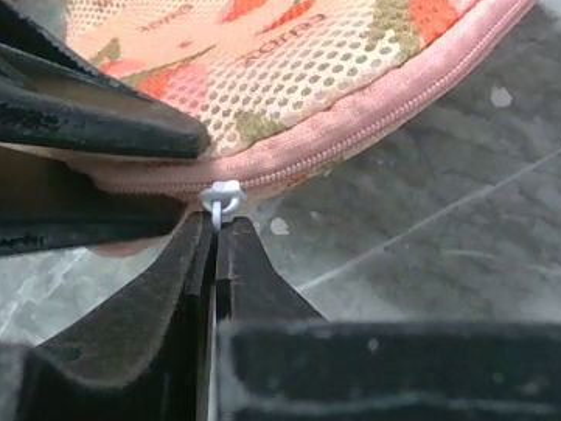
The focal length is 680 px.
Of pixel column 387, row 390 and pixel column 41, row 106, which is a longer way from the camera?

pixel column 41, row 106

Of pixel column 55, row 285 and pixel column 233, row 188, which is a longer way from the camera?

pixel column 55, row 285

Of pixel column 288, row 106 and pixel column 526, row 53, which is a longer way from the camera?

pixel column 526, row 53

How far into the scene is pixel column 482, row 154, counting from the camera in cm? Round it.

24 cm

